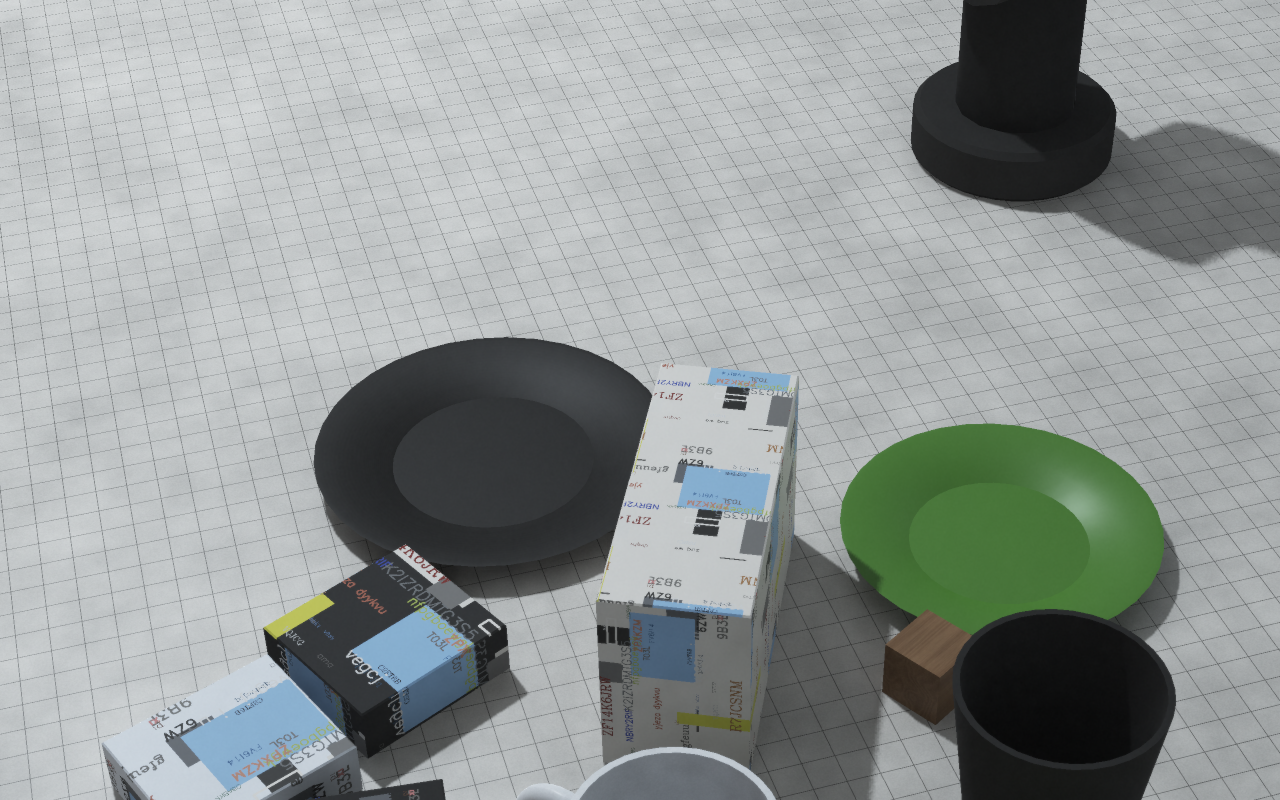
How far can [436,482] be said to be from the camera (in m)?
1.157

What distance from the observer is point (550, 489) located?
45.30 inches

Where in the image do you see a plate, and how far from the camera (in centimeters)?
(1000,526), 112.1 centimeters

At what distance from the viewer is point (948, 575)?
1094mm

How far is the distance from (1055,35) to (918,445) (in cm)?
30.5

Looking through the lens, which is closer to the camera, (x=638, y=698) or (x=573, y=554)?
(x=638, y=698)

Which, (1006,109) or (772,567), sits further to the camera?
(1006,109)

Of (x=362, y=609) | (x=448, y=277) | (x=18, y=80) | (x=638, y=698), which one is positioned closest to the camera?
(x=638, y=698)

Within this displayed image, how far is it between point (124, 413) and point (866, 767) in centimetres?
46.7

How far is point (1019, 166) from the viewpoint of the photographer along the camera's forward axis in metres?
1.337

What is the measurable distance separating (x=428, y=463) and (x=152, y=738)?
24.2 cm

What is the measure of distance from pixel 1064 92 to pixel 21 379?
63.9cm

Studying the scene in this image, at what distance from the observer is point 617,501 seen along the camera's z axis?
1130 millimetres

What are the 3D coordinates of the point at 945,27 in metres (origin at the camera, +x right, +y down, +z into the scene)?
(0.211, -0.257, 1.526)

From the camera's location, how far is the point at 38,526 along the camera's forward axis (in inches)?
44.97

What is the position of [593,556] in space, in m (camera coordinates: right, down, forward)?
(-0.023, 0.079, 1.116)

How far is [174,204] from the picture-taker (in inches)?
54.09

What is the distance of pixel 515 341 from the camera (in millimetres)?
1233
